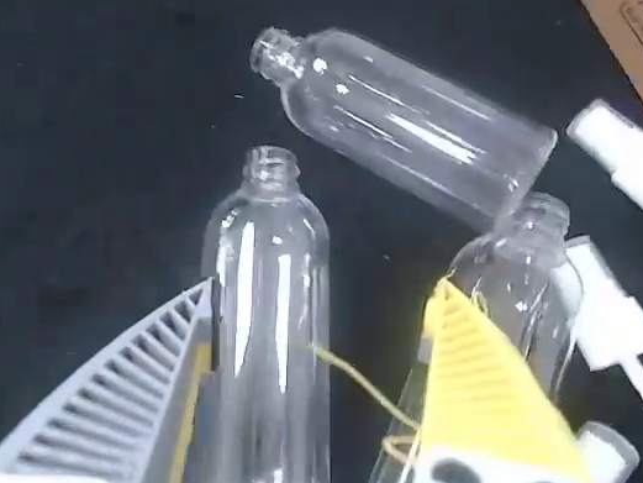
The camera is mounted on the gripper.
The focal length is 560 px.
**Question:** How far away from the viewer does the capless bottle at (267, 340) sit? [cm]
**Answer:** 17 centimetres.

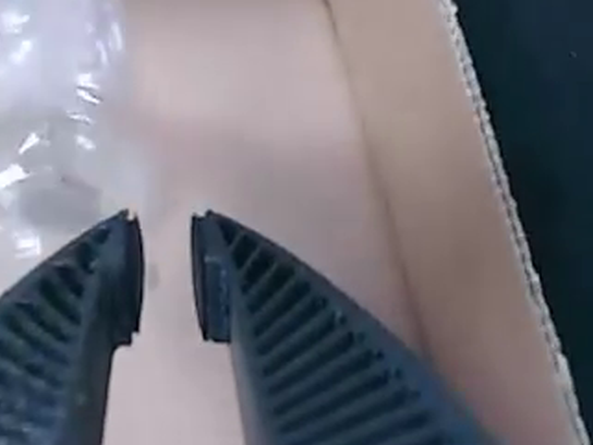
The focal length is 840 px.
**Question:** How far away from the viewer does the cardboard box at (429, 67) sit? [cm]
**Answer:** 14 centimetres.

